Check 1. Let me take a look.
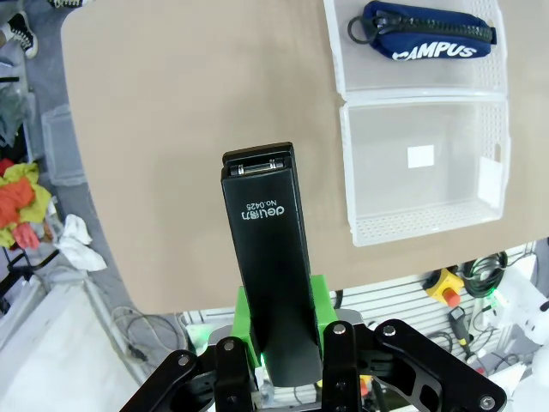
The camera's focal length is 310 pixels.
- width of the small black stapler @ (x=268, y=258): 2.7 centimeters
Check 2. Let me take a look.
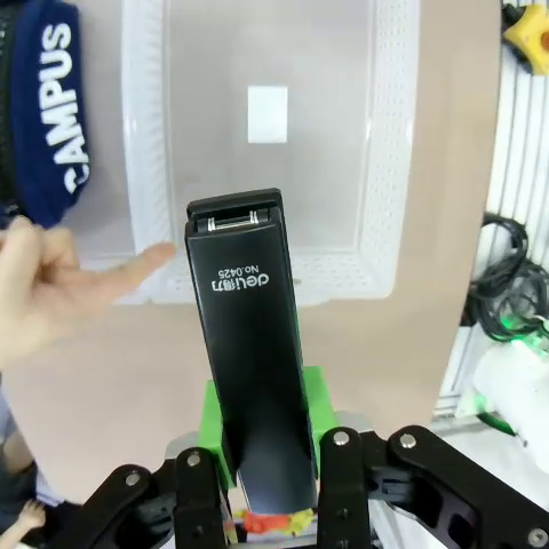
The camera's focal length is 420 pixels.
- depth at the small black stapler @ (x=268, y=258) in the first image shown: 11.7 centimeters
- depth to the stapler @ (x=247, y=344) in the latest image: 11.8 centimeters
